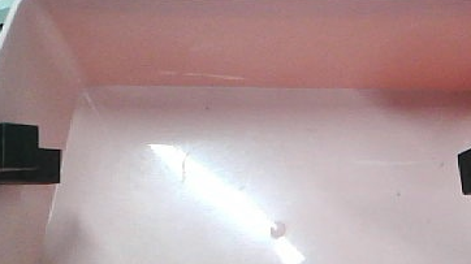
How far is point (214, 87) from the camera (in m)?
0.472
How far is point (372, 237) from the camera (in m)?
0.414
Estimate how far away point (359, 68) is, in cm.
45.7
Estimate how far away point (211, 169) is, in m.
0.437
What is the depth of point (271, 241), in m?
0.412
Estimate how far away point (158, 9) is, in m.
0.400
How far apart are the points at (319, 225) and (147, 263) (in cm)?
11.1
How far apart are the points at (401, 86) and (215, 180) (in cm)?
15.1
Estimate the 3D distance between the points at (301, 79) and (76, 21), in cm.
15.8
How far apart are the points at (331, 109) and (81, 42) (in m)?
0.179
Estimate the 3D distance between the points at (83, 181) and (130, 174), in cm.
3.2
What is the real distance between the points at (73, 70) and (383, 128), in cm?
22.3
